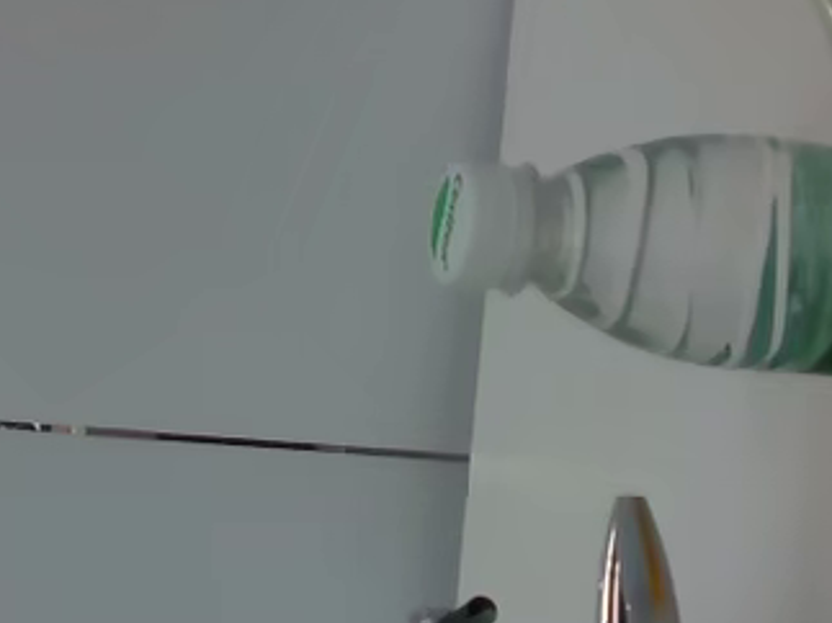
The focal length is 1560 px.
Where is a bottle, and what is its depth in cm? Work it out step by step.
Pixel: (712, 251)
Opposite edges: (733, 367), (752, 137)
Apparent size = √((752 - 733)² + (367 - 137)²) = 231 px
Actual size ≈ 5.8 cm
Depth = focal length · actual size / apparent size = 1560 · 5.8 / 231 = 39.2 cm
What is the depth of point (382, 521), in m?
0.881
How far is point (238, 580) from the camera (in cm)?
86.7
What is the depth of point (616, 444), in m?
0.688
